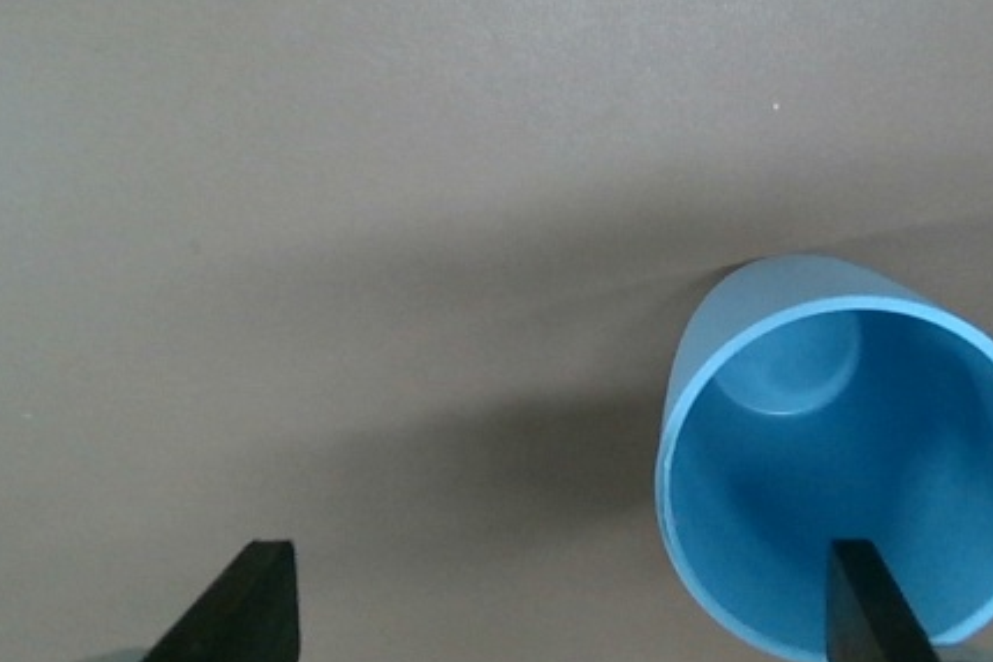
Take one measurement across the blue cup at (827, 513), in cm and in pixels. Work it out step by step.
Physical size ~ 8.4 cm
Endpoints: (761, 646), (932, 304)
Size in pixels = sqrt((932 - 761)**2 + (646 - 304)**2) = 382 px
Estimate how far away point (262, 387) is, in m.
0.283
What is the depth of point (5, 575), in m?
0.296
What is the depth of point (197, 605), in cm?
12.6
